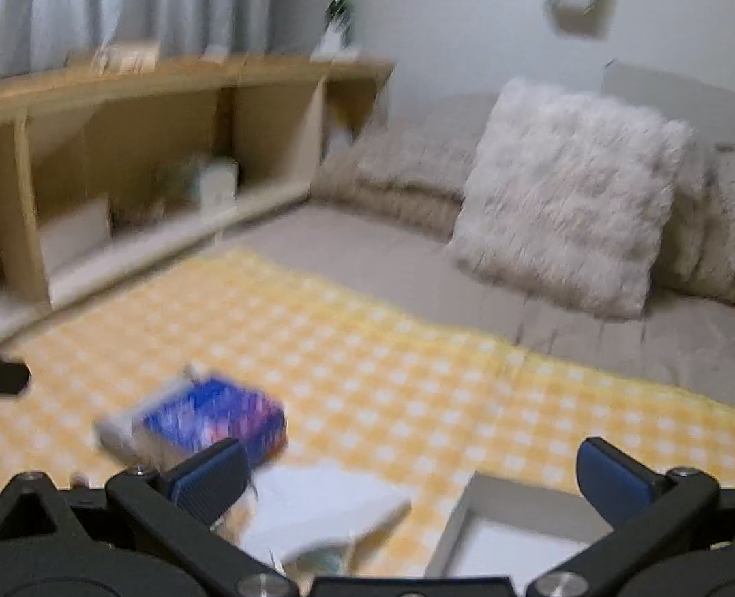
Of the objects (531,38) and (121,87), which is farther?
(531,38)

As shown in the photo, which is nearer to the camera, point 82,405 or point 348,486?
point 348,486

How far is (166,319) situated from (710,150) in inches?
46.37

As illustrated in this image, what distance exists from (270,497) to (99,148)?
745 mm

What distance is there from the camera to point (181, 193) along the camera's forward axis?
0.93 meters

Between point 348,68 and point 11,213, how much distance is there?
81.1cm

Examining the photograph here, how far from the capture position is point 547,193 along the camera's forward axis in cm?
75.6

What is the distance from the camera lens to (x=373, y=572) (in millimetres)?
336

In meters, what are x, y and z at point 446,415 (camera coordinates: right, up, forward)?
(0.080, -0.121, 0.512)

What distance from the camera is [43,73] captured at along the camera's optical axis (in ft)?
2.38

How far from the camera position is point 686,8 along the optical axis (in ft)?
2.89

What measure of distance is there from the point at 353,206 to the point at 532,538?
804 millimetres

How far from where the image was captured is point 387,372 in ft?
1.90

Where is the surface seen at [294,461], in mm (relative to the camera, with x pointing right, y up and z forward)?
(-68, -146, 443)

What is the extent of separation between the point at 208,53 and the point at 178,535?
1235mm

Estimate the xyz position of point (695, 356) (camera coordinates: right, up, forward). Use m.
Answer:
(0.464, -0.081, 0.613)

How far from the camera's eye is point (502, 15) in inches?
43.27

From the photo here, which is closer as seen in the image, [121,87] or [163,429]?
[163,429]

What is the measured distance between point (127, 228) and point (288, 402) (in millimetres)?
517

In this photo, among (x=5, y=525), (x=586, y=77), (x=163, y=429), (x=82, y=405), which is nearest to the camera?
(x=5, y=525)

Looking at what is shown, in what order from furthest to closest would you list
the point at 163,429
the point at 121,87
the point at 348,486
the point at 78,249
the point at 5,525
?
the point at 78,249
the point at 121,87
the point at 348,486
the point at 163,429
the point at 5,525

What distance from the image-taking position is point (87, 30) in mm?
766

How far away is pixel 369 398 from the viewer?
1.759 feet
